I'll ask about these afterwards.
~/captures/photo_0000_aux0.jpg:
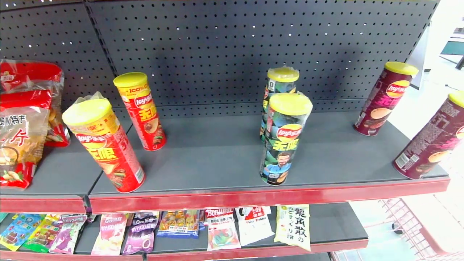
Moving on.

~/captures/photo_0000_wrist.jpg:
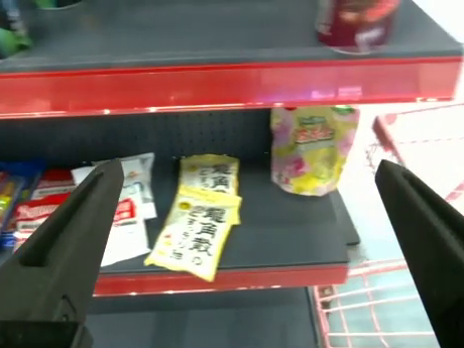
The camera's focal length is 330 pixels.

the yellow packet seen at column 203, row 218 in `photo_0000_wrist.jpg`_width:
0.122m
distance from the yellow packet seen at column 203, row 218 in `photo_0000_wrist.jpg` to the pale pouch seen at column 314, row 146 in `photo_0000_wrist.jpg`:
0.261m
